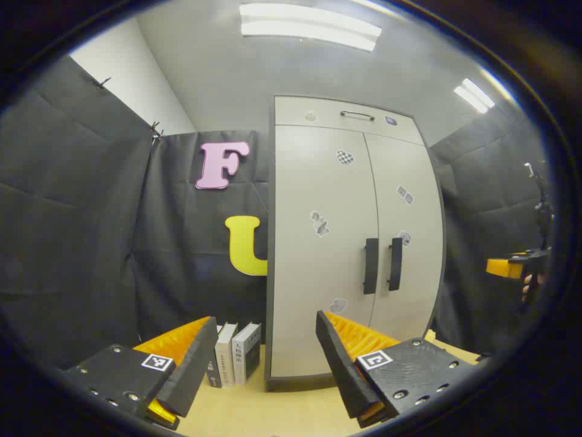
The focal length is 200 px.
Between the surface at column 317, row 135 and the surface at column 399, row 242, the one that comes first in depth is the surface at column 399, row 242.
From the viewpoint of this photo, the cabinet at column 329, row 243 is 46 cm away.
Comparing how far the surface at column 257, row 334 and the surface at column 305, row 246 are from the camera, the farther is the surface at column 257, row 334.
